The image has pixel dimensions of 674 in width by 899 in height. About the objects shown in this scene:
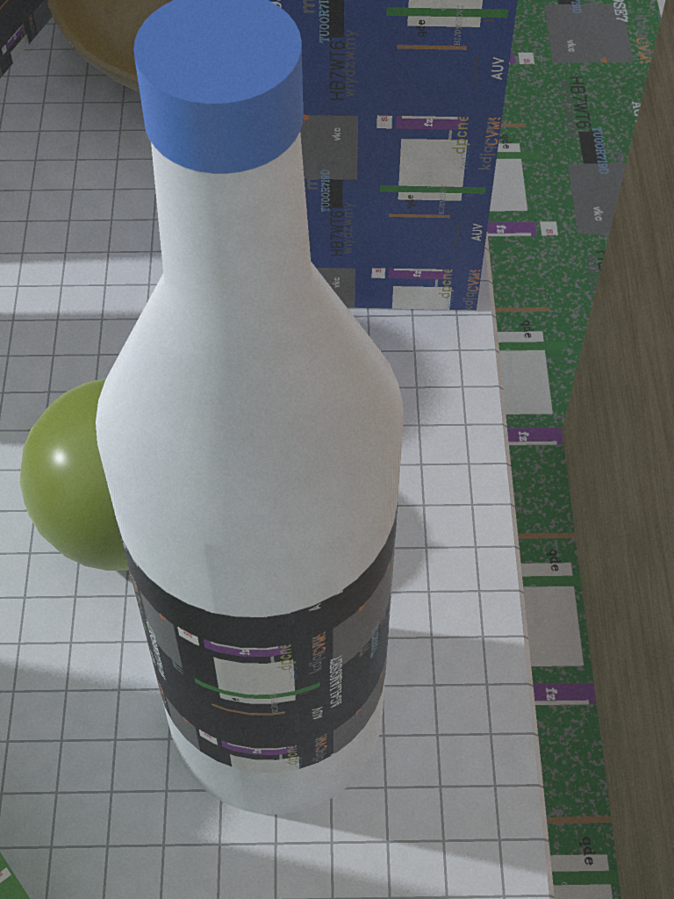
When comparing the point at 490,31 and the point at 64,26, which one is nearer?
the point at 490,31

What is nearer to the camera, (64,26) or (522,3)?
(64,26)

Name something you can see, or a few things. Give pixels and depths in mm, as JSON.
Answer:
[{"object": "bottle", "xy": [250, 432], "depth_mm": 309}]

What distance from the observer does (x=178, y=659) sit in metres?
0.396

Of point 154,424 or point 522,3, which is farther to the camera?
point 522,3

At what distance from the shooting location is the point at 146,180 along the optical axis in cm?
64.6

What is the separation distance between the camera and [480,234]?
56.3 cm

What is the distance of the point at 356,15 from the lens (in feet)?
1.555

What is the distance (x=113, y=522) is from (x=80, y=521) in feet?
0.039

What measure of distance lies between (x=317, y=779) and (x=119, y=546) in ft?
0.350

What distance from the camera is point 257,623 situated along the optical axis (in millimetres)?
360

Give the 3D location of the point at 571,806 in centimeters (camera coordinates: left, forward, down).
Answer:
(-22.3, 133.3, 33.8)

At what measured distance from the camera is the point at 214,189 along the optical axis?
0.262 meters

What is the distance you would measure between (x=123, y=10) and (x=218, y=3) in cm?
47.0

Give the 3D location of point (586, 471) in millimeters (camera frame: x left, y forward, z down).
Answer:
(-254, 1427, 23)

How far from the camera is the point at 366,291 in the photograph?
23.38 inches

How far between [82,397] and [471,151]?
0.171 metres

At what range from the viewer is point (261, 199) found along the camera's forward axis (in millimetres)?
266
